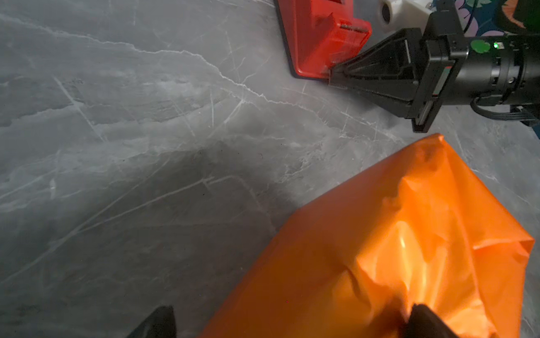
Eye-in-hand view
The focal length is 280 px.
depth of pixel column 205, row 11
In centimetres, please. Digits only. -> 25.1
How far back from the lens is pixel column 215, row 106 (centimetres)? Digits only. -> 22.7
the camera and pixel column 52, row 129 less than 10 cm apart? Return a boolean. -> false
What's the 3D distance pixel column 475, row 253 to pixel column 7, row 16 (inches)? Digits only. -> 11.6
